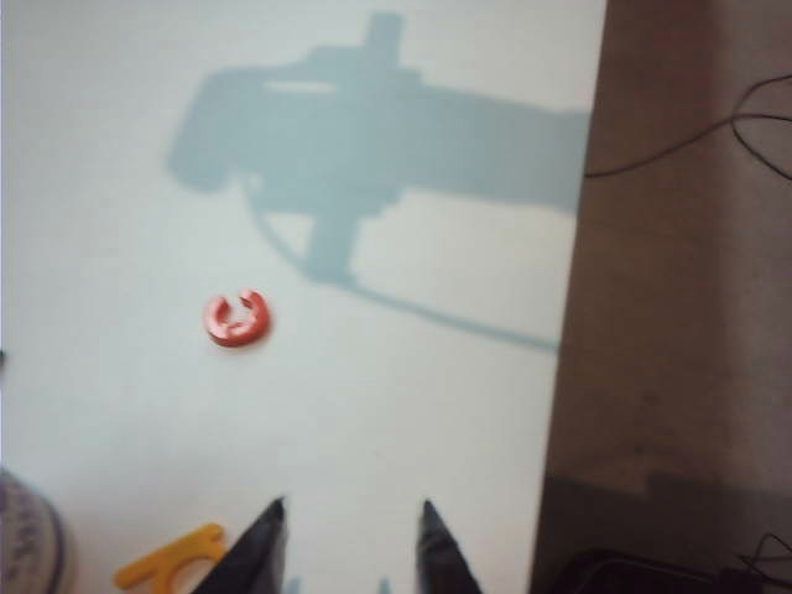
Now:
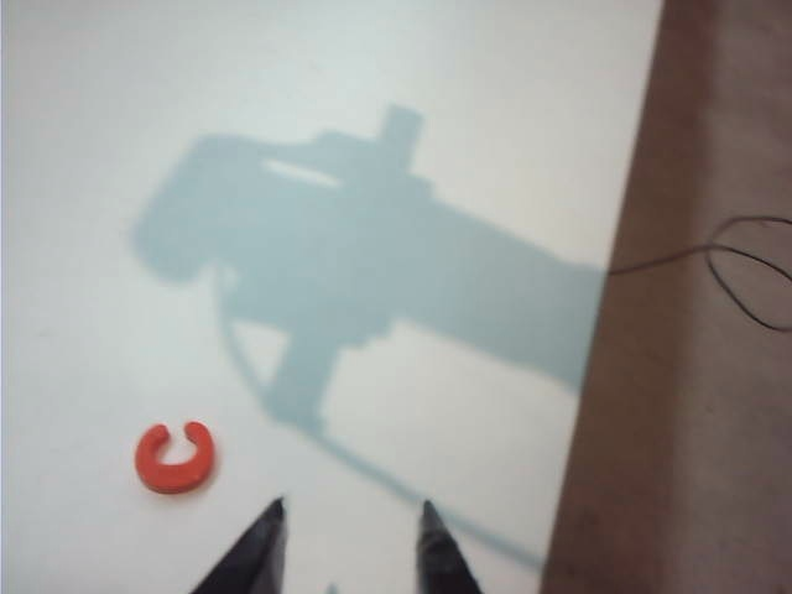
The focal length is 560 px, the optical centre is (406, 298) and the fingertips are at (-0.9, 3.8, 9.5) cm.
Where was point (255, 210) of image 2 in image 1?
[265, 125]
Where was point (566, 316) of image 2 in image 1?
[557, 156]
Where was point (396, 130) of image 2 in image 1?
[379, 32]
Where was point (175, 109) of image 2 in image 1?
[181, 56]
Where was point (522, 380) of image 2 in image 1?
[524, 215]
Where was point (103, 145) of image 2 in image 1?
[126, 96]
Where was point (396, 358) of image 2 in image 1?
[410, 219]
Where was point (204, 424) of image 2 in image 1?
[256, 291]
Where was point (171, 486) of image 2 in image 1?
[237, 341]
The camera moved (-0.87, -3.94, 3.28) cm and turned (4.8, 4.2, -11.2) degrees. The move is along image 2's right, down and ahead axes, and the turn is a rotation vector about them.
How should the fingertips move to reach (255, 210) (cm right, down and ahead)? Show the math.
In image 1: (265, 125)
Lens distortion: small
With the camera's turn undone = (265, 125) rotated by (-4.8, -4.2, 11.2) degrees = (257, 144)
Shift in y = 144 - 210 = -66 px
Pixels from centre = 144 - 298 = -154 px
Depth = (focal length * move down - pixels from centre * move ahead) / shift = (560 * (-3.94) - (-154) * 3.28) / (-66) = (-2206.4 - (-505.12)) / (-66) = -1701.28 / (-66) = 25.8 cm
Right of the camera = (x - centre x) * depth / focal length = (255 - 406) * 25.8 / 560 = -7.0 cm
Down from the camera = (y - centre y) * depth / focal length = (210 - 298) * 25.8 / 560 = -4.1 cm
From the fingertips = (right, down, depth) - fingertips = (-7.0, -4.1, 25.8) - (-0.9, 3.8, 9.5) = (-6.1, -7.9, 16.3) cm
Would the fingertips close on that exact spot? no
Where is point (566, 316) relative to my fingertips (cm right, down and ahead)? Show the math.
In image 1: (557, 156)
Lens distortion: small
With the camera's turn undone = (557, 156) rotated by (-4.8, -4.2, 11.2) degrees = (531, 234)
Shift in y = 234 - 316 = -82 px
Pixels from centre = 234 - 298 = -64 px
Depth = (focal length * move down - pixels from centre * move ahead) / shift = (560 * (-3.94) - (-64) * 3.28) / (-82) = (-2206.4 - (-209.92)) / (-82) = -1996.48 / (-82) = 24.3 cm
Right of the camera = (x - centre x) * depth / focal length = (566 - 406) * 24.3 / 560 = 6.9 cm
Down from the camera = (y - centre y) * depth / focal length = (316 - 298) * 24.3 / 560 = 0.8 cm
From the fingertips = (right, down, depth) - fingertips = (6.9, 0.8, 24.3) - (-0.9, 3.8, 9.5) = (7.8, -3.0, 14.8) cm
Would the fingertips close on that exact spot? no
